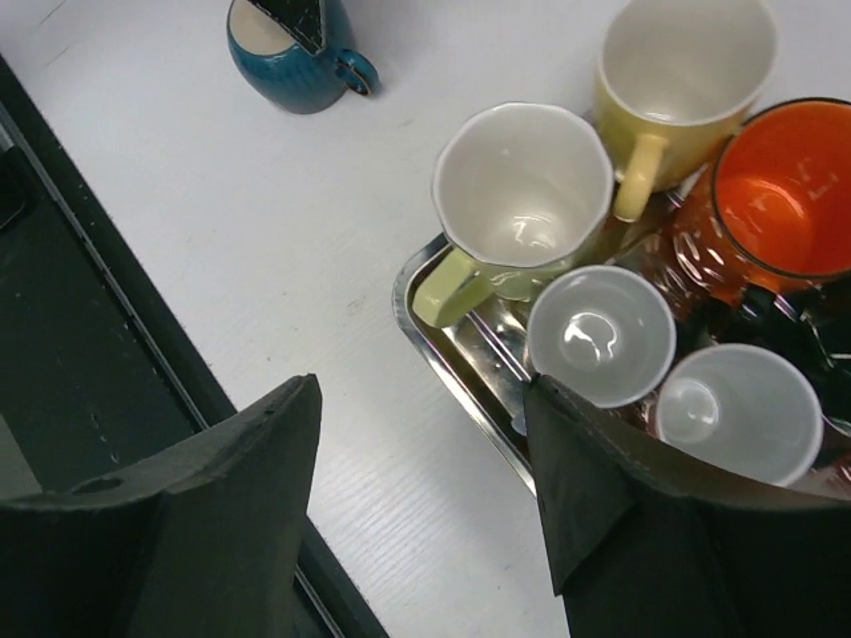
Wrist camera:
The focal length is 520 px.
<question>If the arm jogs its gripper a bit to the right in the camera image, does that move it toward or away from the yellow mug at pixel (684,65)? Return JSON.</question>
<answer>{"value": "toward"}</answer>
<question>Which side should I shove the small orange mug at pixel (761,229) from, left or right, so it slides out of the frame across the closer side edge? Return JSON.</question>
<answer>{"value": "left"}</answer>
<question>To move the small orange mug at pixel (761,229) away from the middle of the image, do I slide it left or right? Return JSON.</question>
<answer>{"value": "right"}</answer>
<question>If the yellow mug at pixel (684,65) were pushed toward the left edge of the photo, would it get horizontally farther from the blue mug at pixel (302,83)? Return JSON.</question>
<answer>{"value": "no"}</answer>
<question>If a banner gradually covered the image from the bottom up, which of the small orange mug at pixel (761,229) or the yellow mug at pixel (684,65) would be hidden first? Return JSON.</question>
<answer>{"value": "the small orange mug"}</answer>
